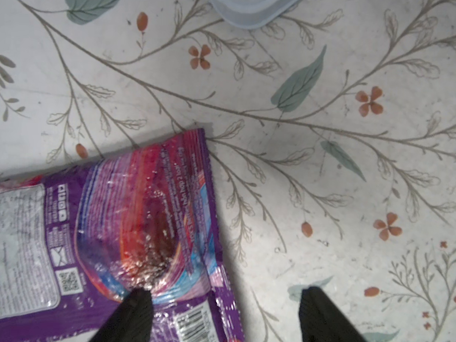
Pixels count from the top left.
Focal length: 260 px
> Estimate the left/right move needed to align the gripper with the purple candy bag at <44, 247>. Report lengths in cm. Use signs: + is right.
-8.6
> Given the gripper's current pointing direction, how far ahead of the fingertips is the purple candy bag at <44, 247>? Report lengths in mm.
29
